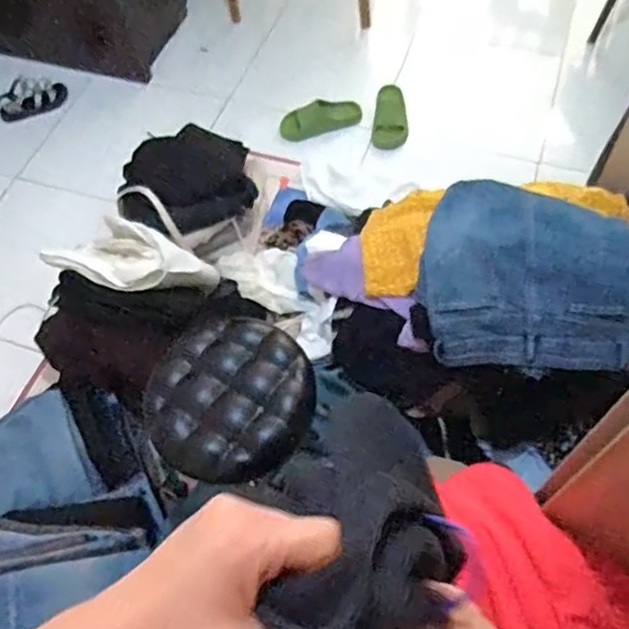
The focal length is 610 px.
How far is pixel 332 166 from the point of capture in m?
1.747

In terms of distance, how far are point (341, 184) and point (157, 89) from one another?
27.68 inches

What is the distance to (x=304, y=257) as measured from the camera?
144.3 centimetres

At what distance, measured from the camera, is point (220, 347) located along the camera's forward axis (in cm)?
113.0

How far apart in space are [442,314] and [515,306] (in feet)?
0.424

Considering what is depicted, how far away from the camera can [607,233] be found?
1048mm

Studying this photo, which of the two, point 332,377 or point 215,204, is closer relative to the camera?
point 332,377

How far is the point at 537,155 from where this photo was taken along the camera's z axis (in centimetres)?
173.8

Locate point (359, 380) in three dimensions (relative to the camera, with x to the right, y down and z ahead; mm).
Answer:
(97, 143, 1316)

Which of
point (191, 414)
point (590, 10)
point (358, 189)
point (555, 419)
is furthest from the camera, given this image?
point (590, 10)

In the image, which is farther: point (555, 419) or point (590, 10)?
point (590, 10)

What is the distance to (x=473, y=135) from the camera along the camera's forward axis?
5.825 feet

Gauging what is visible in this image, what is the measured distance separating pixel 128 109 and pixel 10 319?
737 mm

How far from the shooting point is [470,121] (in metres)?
1.818

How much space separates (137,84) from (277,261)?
838 mm

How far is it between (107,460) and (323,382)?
46.4cm

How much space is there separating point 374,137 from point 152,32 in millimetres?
943

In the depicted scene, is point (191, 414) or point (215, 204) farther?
point (215, 204)

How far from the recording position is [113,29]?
203.0 centimetres

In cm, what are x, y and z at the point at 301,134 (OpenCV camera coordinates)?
(-3.7, -52.4, 178.4)

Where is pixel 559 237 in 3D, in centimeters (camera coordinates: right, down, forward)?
(42.9, -13.4, 106.8)

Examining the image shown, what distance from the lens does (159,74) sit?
1.947m

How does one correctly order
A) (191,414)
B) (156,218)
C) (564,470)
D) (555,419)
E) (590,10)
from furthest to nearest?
(590,10) > (156,218) > (555,419) > (191,414) > (564,470)
